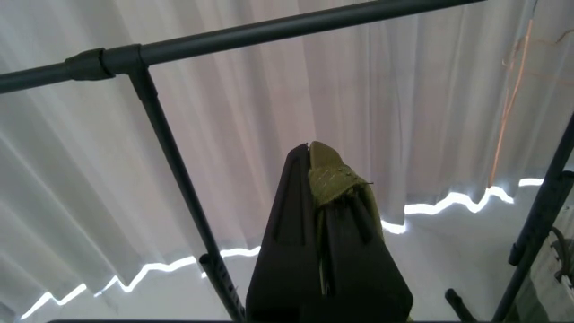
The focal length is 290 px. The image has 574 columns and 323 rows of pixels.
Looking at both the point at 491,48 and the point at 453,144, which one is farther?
the point at 453,144

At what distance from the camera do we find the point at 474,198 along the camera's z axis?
1.490m

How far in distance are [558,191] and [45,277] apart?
6.138 feet

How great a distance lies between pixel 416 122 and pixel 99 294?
5.442ft

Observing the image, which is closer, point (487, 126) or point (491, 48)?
point (491, 48)

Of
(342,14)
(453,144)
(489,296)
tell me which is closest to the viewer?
(342,14)

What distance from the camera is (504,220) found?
1.406 m

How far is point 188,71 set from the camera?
98.1cm

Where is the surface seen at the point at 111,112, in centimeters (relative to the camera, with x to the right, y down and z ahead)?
(-60.0, -17.4, 100.3)

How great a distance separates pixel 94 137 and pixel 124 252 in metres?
0.594

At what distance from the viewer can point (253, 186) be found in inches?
50.54

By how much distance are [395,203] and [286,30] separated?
1.191 meters

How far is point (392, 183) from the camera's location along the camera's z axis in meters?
1.365

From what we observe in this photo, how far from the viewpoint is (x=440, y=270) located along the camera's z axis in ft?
4.122

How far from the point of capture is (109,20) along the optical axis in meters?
0.861

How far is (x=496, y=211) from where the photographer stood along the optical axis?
4.772ft

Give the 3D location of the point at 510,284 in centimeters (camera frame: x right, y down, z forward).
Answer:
(60.5, 32.8, 78.0)

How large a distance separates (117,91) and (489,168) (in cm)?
161.6

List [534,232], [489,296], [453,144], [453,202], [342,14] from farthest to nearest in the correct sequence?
[453,202] → [453,144] → [489,296] → [534,232] → [342,14]

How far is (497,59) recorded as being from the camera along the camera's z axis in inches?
43.46

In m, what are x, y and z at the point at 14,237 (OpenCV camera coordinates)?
(-1.116, 0.306, 1.189)

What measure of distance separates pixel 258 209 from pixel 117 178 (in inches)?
23.55
